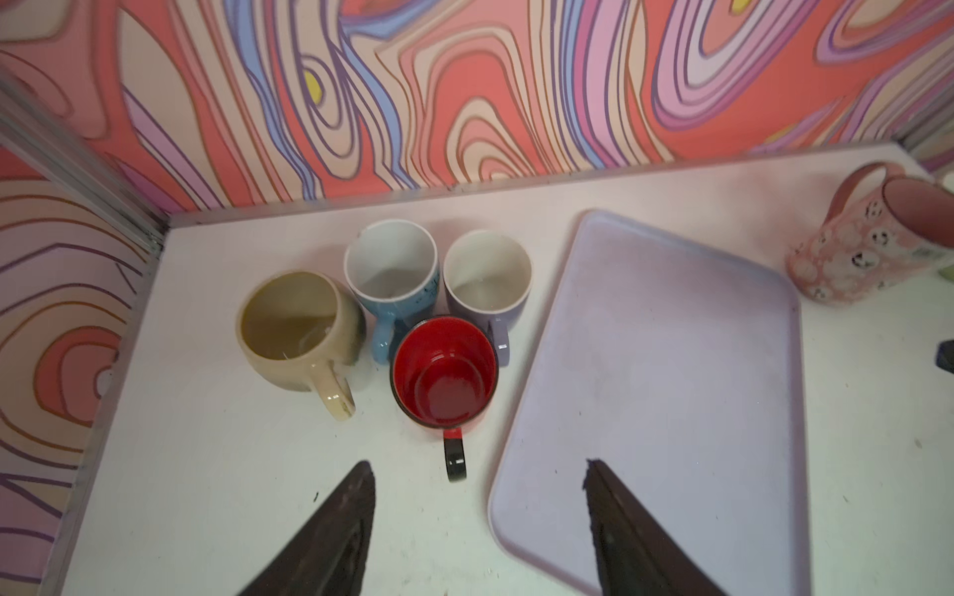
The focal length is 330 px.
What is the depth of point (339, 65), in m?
0.35
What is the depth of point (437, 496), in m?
0.30
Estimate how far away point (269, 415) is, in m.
0.33
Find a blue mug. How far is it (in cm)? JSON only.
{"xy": [382, 243], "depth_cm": 32.2}
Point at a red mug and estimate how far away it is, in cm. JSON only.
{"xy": [445, 367], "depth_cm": 32.3}
